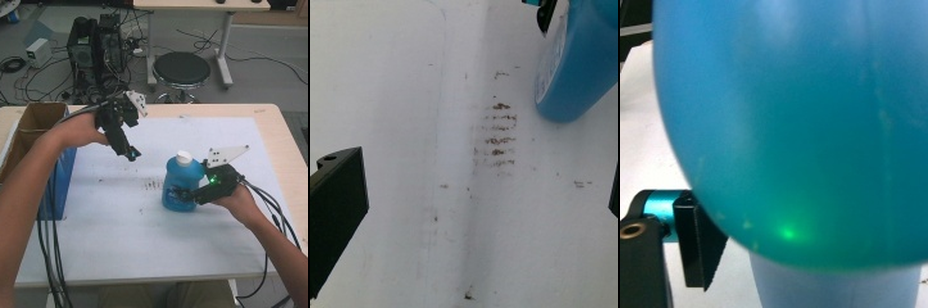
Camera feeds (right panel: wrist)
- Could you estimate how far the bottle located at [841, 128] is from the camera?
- 4.5 centimetres
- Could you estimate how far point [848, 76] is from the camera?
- 4.4 centimetres
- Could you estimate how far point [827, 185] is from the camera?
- 4.8 centimetres
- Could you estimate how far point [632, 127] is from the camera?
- 31.9 centimetres
